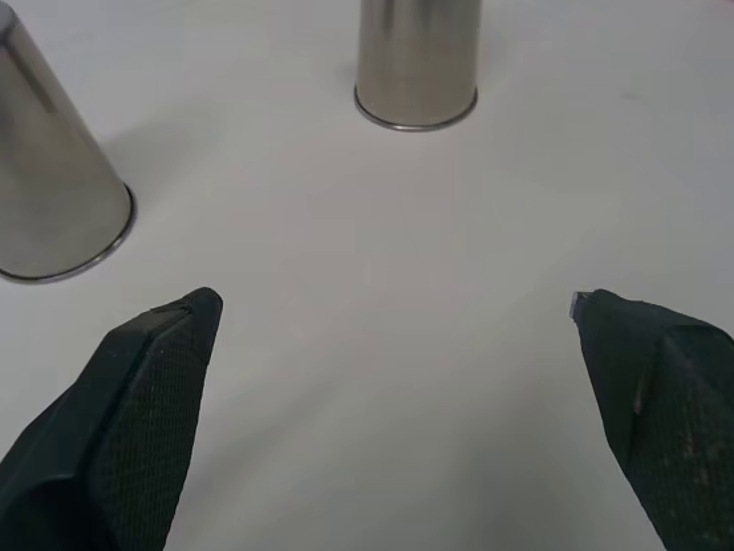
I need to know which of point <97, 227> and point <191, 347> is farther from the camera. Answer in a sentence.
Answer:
As for point <97, 227> and point <191, 347>, the farther away is point <97, 227>.
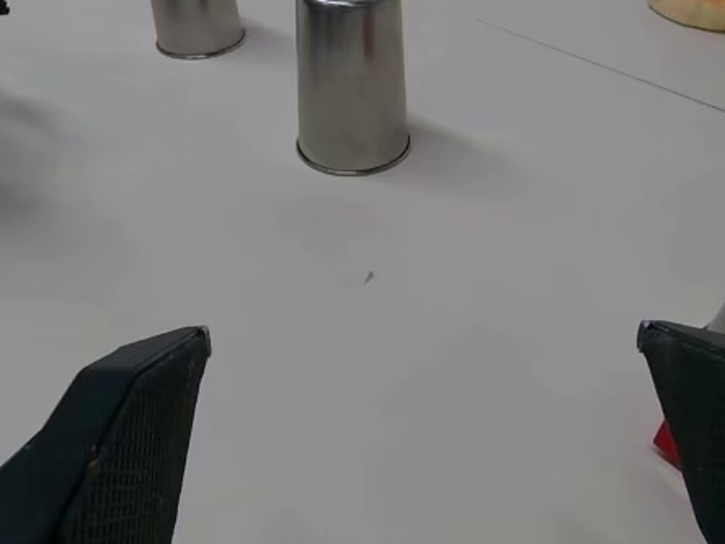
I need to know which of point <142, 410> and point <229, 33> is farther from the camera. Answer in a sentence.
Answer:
As for point <142, 410> and point <229, 33>, the farther away is point <229, 33>.
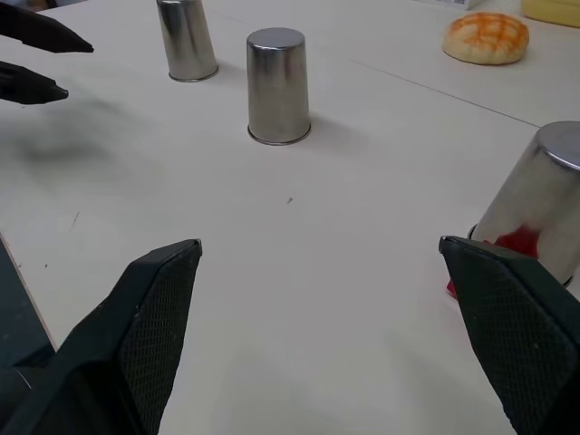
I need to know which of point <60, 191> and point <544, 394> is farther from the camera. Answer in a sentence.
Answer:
As for point <60, 191> and point <544, 394>, the farther away is point <60, 191>.
